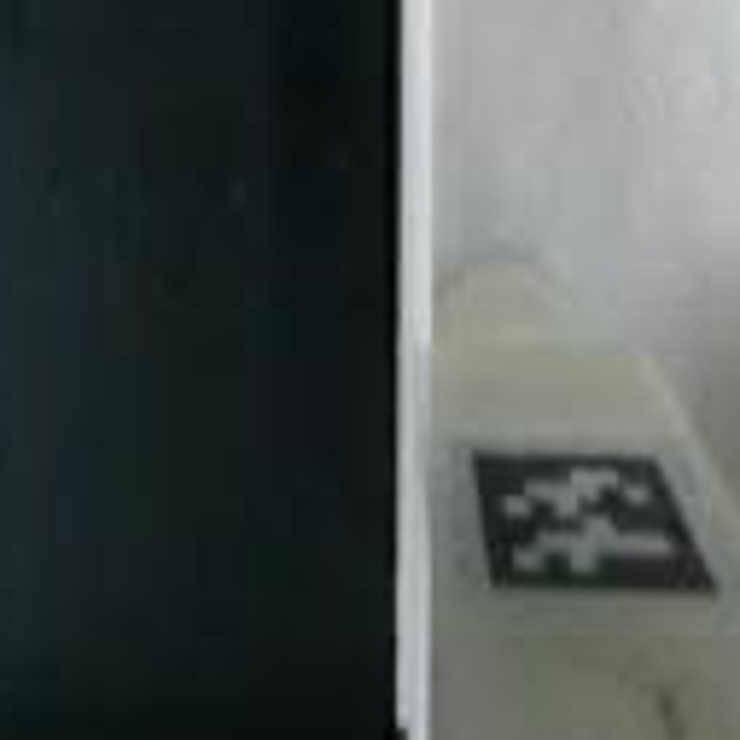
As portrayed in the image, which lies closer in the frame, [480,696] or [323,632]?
[480,696]

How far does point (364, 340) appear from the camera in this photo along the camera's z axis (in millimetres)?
148

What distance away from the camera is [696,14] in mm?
137

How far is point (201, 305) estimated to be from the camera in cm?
14.7

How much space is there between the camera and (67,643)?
15.5 cm

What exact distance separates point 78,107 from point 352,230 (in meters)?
0.042

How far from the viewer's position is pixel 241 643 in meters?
0.155

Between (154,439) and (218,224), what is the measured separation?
0.074ft

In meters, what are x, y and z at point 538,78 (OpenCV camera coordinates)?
(0.026, -0.025, 0.139)

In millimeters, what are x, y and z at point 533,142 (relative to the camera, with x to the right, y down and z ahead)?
(25, -20, 140)

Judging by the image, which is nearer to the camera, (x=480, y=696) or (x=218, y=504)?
(x=480, y=696)

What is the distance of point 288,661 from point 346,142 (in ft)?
0.164

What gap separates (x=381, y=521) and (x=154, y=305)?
0.134ft

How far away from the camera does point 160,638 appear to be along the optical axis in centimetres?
15.5

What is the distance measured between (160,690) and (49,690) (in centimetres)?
1.8

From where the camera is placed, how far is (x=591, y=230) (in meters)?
0.142

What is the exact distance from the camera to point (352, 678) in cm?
15.6

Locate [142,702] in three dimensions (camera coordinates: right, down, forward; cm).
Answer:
(-3.8, 3.1, 15.7)

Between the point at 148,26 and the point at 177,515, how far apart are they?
0.043 metres

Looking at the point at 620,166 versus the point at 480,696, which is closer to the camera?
the point at 480,696

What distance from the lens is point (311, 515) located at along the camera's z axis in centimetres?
15.2
